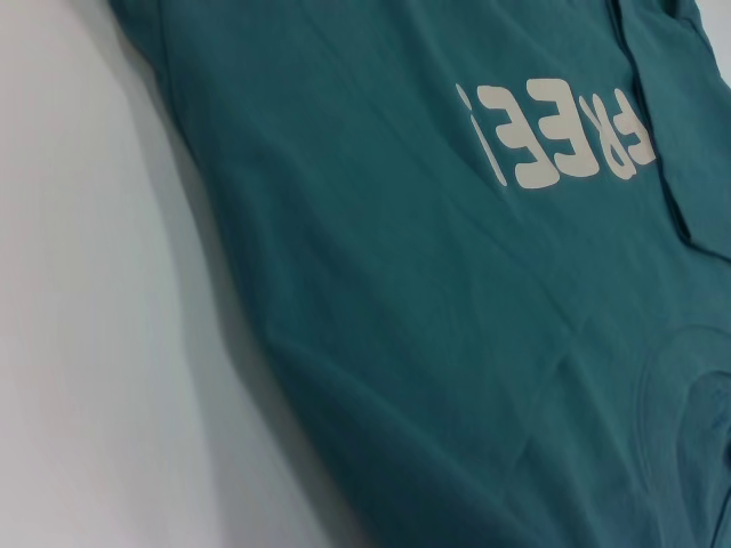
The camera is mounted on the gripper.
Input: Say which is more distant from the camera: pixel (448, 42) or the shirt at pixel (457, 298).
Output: pixel (448, 42)
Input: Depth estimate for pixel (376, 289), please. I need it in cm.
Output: 22.3 centimetres
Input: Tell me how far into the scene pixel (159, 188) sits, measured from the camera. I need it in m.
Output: 0.199 metres
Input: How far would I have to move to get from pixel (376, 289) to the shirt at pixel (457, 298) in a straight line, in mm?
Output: 38 millimetres
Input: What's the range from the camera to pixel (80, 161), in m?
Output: 0.188 metres
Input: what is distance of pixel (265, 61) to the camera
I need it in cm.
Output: 23.6 centimetres
